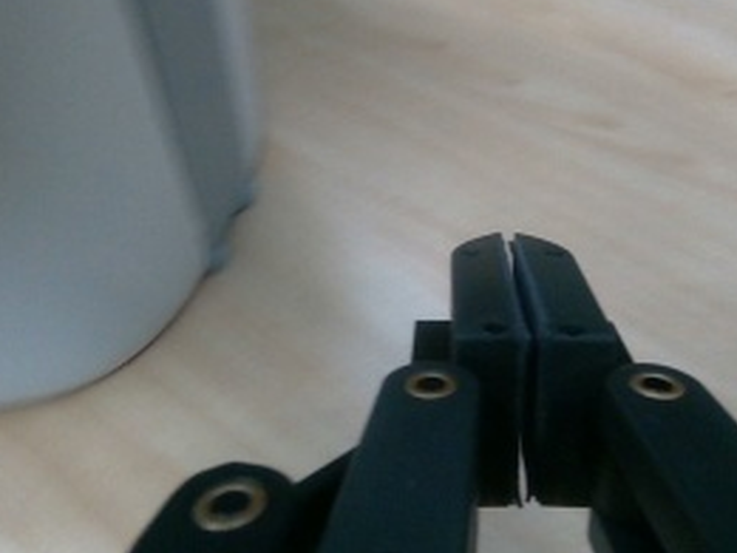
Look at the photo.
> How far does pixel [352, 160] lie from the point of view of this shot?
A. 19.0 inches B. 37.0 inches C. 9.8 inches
C
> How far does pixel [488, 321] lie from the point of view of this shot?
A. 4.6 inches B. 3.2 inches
B
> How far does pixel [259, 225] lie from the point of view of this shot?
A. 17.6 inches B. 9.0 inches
B
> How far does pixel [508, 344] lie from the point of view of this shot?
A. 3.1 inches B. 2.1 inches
A
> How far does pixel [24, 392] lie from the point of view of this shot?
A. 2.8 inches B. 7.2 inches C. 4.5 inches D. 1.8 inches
B
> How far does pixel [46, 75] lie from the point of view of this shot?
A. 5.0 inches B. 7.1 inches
A
